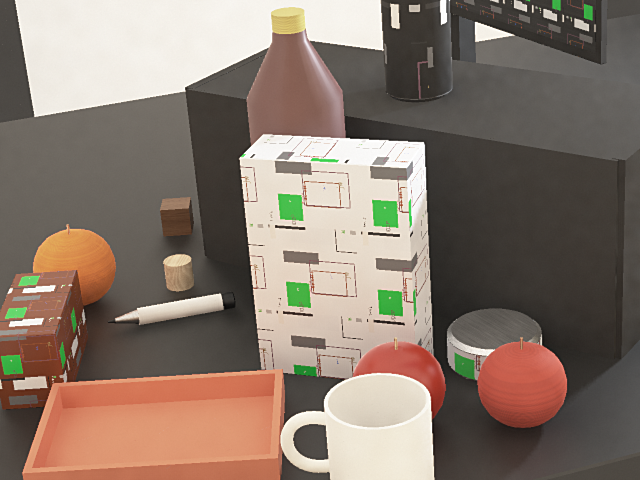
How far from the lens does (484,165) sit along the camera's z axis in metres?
1.26

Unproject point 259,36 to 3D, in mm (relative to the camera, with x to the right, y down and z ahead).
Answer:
(-165, -556, 3823)

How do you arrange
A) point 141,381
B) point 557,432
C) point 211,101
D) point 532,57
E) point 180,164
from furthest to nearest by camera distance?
point 532,57, point 180,164, point 211,101, point 141,381, point 557,432

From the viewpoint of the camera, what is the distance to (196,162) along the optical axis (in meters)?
1.47

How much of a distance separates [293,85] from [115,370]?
12.51 inches

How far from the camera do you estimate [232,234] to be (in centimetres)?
148.5

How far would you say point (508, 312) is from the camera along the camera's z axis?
128.7cm

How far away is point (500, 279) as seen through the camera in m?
1.30

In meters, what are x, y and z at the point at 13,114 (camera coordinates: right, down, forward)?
(-0.634, -0.259, 2.895)

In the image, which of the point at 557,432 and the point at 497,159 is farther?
the point at 497,159

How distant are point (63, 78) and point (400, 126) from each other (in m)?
2.57

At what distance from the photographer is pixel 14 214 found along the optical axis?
5.485ft

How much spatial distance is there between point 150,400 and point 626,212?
0.45 meters

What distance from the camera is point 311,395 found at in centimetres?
124.7

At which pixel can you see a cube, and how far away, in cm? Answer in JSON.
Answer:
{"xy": [177, 216], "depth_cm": 157.2}

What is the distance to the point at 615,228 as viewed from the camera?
1.21 metres

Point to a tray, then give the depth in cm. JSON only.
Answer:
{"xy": [162, 429], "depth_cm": 120.8}

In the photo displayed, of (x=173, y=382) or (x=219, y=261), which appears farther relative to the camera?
(x=219, y=261)

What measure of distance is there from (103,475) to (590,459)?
0.39m
